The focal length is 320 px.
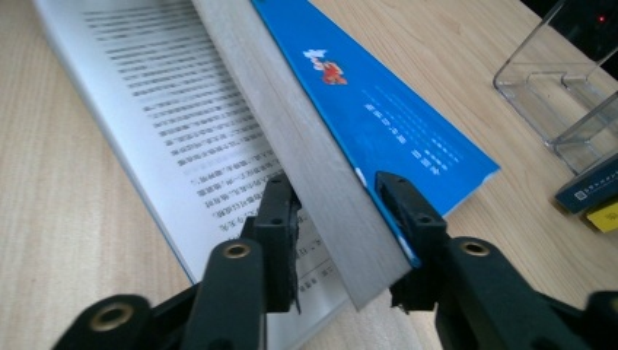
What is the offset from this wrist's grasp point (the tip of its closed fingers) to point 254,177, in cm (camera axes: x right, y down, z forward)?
(-3.7, -0.5, 5.5)

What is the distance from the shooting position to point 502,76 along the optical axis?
0.288 metres

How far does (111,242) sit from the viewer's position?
0.459ft

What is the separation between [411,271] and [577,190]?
0.193m

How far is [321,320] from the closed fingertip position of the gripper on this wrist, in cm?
6.3

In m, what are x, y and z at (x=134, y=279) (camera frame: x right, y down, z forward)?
(-0.074, 0.044, 0.133)

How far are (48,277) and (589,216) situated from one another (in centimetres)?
29.9

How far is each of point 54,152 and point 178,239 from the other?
0.271 feet

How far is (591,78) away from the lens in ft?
1.162

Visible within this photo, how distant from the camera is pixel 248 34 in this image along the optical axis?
0.125 metres

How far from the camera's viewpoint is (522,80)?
30.6 centimetres

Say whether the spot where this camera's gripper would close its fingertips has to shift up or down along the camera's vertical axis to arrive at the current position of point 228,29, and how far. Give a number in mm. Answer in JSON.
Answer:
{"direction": "up", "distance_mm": 63}

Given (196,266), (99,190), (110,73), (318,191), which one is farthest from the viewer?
(110,73)

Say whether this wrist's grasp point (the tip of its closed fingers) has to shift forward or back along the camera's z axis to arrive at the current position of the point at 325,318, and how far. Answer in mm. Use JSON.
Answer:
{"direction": "forward", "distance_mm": 27}

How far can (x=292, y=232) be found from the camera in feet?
0.267

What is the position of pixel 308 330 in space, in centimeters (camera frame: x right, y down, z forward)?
(0.0, 6.6, 13.5)

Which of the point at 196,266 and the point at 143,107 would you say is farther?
the point at 143,107

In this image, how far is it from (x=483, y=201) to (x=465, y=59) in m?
0.178

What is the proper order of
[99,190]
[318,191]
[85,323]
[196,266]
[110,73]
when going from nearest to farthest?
[85,323] < [318,191] < [196,266] < [99,190] < [110,73]

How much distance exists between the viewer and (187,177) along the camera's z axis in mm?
158

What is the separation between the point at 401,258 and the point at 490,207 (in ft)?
0.512

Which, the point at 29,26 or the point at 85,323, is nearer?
the point at 85,323

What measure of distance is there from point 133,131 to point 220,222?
71mm

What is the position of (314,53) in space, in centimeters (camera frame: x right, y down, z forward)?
(0.4, -7.8, 20.3)

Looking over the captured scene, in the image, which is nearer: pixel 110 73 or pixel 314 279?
pixel 314 279

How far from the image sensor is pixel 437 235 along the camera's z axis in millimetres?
75

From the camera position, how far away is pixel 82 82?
0.173 metres
